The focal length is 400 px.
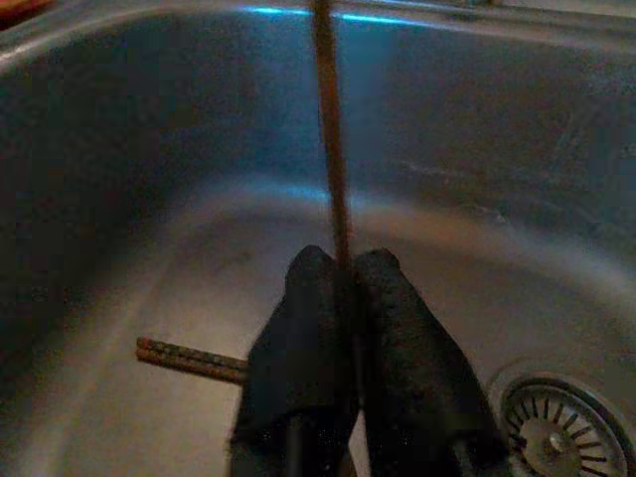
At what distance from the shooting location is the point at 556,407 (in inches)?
10.99

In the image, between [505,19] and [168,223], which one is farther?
[168,223]

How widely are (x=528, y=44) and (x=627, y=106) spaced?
7.6cm

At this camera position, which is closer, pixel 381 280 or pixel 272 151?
pixel 381 280

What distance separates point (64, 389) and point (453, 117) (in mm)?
329

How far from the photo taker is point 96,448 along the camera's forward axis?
24.9cm

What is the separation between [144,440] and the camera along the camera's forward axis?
0.253 metres

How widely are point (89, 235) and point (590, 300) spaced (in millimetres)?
386

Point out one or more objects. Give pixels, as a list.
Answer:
- thin brown chopstick (328,138)

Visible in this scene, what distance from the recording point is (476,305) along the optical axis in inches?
12.82

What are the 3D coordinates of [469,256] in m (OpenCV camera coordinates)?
(0.132, 0.019, 0.348)

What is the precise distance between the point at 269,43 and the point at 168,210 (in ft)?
0.518

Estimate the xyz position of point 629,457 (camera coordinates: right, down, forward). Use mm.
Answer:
(201, 144, 259)

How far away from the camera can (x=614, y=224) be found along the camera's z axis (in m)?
0.299

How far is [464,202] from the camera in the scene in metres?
0.341

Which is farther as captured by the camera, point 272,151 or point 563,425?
point 272,151

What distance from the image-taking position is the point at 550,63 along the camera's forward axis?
257 mm

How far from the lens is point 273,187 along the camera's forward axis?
36.4 centimetres
